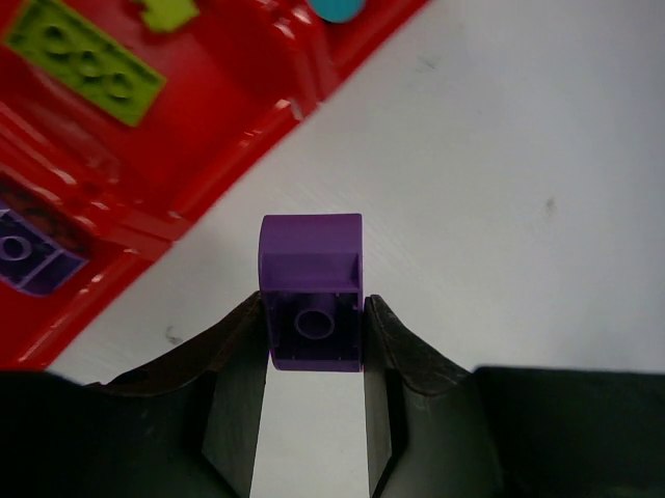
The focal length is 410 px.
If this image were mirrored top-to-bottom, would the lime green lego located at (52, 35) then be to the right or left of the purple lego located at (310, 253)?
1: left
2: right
1
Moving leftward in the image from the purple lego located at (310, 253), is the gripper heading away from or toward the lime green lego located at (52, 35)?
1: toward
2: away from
1
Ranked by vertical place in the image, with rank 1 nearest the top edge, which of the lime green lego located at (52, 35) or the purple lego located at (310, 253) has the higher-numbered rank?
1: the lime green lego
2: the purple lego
2
